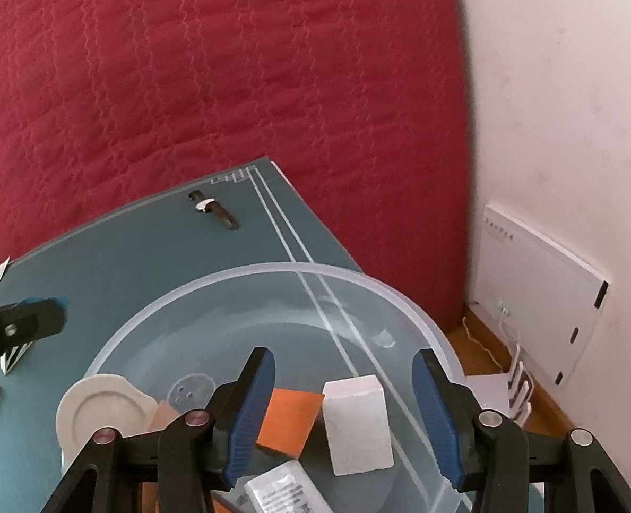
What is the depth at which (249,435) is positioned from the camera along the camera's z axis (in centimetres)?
8.1

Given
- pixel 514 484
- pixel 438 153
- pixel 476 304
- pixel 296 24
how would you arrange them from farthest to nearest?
pixel 476 304, pixel 438 153, pixel 296 24, pixel 514 484

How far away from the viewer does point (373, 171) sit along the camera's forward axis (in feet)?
2.255

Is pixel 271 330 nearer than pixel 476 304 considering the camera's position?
Yes

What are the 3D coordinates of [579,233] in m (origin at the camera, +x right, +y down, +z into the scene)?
(0.513, -0.051, 0.485)

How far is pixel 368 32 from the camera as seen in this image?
53.8cm

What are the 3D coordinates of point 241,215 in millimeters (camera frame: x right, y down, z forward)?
(-93, -52, 403)

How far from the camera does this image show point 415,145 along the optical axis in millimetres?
684

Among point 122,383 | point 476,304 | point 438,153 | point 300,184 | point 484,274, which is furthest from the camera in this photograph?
point 476,304

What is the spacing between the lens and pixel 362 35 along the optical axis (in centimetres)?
54.0

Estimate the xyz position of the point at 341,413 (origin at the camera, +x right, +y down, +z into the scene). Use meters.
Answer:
(0.011, 0.069, 0.132)

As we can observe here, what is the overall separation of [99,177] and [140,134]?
0.394 feet

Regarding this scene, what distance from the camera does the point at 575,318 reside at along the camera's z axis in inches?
20.66

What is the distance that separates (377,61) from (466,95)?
0.914ft

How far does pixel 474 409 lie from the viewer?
7.5 centimetres

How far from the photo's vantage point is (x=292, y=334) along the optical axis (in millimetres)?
218

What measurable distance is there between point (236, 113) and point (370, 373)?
1.759ft

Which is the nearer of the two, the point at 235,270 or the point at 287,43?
the point at 235,270

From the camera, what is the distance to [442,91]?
63.8 cm

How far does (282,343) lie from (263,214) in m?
0.213

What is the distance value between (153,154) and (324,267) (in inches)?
19.58

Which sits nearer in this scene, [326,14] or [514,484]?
[514,484]

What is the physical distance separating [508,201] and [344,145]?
1.359 ft
